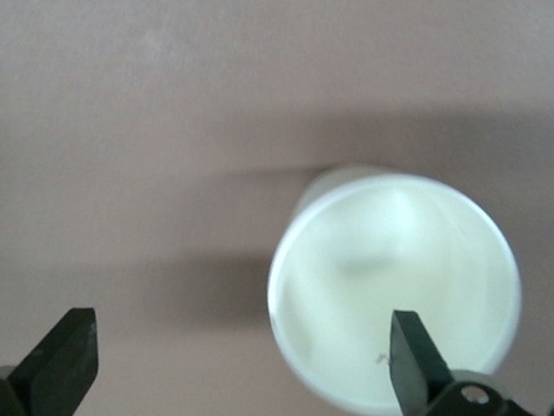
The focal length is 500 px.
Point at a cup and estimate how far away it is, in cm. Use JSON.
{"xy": [378, 242], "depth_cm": 23.1}
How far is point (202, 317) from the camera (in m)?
0.240
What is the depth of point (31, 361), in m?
0.119
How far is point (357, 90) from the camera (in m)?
0.225
